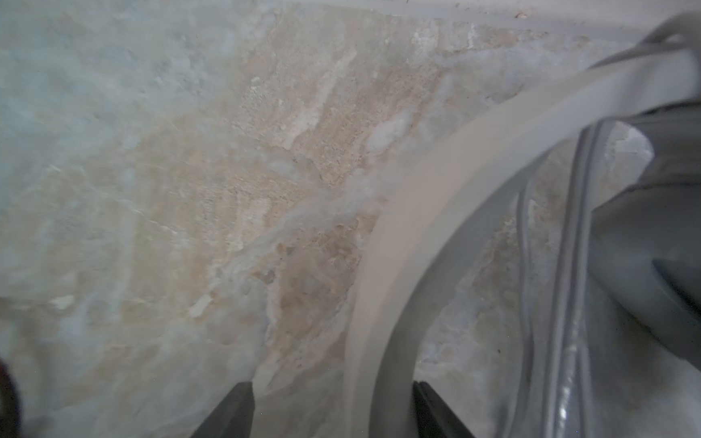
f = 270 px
Input: depth from camera for the point at x=453, y=399
[cm] Answer in a sentence.
Output: In camera coordinates, the point at x=453, y=399 has a depth of 12.4 cm.
Input: At what distance from the camera does the point at x=470, y=302 appear? [cm] Answer in a sentence.
Output: The point at x=470, y=302 sits 14.1 cm from the camera.
Input: distance from the point at x=470, y=302 to the point at x=365, y=90? [cm] Answer in a sentence.
Output: The segment joining the point at x=470, y=302 and the point at x=365, y=90 has a length of 12.7 cm.
Input: Find the real distance, not the image one, between the point at x=581, y=60 and the point at x=453, y=399. [cm] Answer in a sentence.
Output: The Euclidean distance from the point at x=581, y=60 to the point at x=453, y=399 measures 23.9 cm.
Input: distance camera the point at x=365, y=90
[cm] Answer in a sentence.
Output: The image puts the point at x=365, y=90 at a depth of 16.9 cm.
Input: Let me check the distance from the point at x=226, y=70 to the point at x=22, y=378. [cm] Answer in a sentence.
Output: The vector from the point at x=226, y=70 to the point at x=22, y=378 has a length of 16.0 cm.
